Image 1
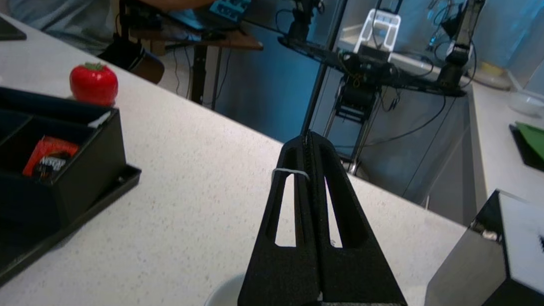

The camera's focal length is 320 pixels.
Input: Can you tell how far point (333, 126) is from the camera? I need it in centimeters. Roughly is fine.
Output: 144 centimeters
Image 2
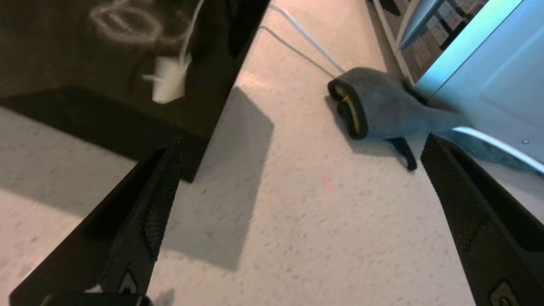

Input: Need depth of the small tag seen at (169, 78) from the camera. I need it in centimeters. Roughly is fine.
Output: 14 centimeters
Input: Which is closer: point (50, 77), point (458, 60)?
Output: point (50, 77)
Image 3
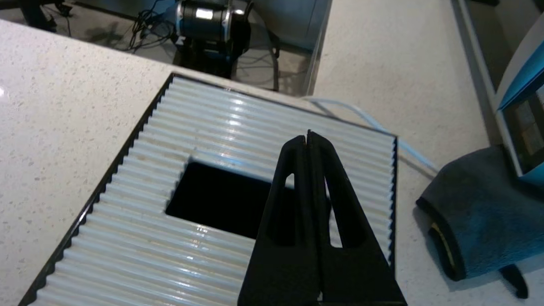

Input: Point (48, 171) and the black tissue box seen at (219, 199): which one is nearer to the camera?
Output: the black tissue box seen at (219, 199)
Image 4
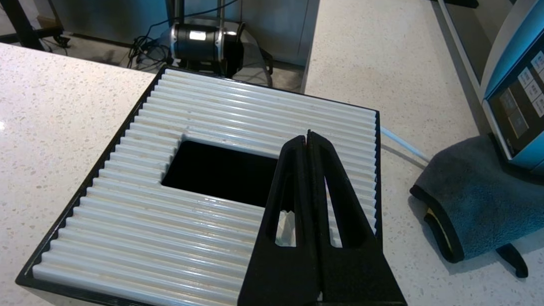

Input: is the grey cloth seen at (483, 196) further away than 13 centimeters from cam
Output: yes
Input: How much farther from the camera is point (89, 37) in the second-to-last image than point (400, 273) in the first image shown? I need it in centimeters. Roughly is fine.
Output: 120 centimeters
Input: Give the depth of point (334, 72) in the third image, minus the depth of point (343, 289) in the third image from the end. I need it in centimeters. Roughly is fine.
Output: 24 centimeters
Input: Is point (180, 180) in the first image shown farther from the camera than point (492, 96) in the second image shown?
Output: yes
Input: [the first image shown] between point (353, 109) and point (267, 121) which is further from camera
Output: point (267, 121)
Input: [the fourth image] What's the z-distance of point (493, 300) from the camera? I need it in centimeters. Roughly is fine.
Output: 27 centimeters
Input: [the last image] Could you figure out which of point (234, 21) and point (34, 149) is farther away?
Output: point (234, 21)
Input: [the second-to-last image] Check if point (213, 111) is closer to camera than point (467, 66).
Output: yes
